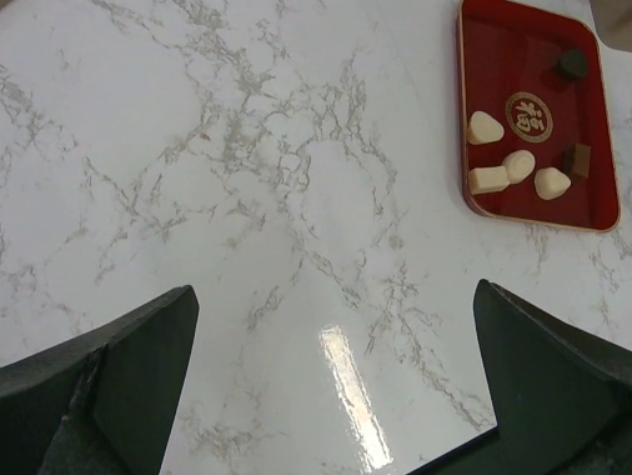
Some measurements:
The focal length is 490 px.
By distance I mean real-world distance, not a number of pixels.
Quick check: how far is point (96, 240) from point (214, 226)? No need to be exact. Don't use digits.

Eighty-two millimetres.

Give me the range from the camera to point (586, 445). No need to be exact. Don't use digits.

Eighty millimetres.

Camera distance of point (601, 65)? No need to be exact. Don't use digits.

Four hundred ninety-four millimetres.

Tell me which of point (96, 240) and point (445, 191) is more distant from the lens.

Point (445, 191).

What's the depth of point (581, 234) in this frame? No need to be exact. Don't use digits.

Four hundred fifty-nine millimetres.

